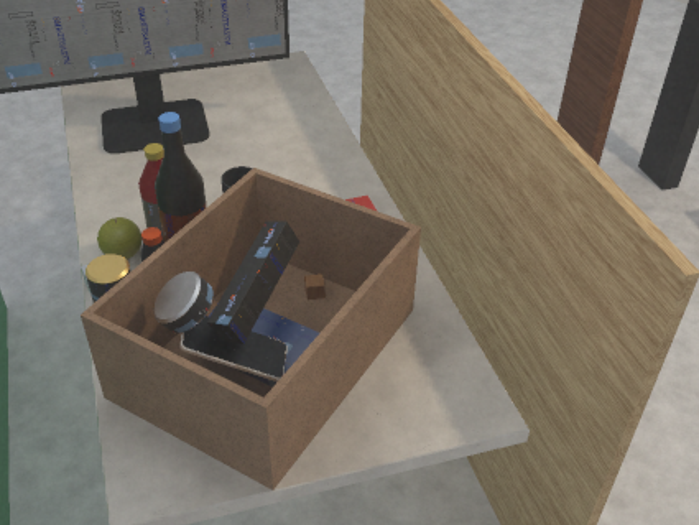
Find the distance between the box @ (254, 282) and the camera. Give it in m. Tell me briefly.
Looks like 1.13 meters.
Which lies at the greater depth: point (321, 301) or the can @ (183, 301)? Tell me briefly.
Point (321, 301), it's more distant.
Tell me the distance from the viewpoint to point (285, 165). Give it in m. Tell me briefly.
Somewhere near 1.64 meters.
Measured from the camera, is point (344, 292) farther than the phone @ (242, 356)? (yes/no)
yes
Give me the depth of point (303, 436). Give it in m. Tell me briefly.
Somewhere near 1.09 meters.
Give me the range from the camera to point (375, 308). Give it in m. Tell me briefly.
Depth: 1.17 meters.
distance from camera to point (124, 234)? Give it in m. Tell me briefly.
Approximately 1.37 meters.
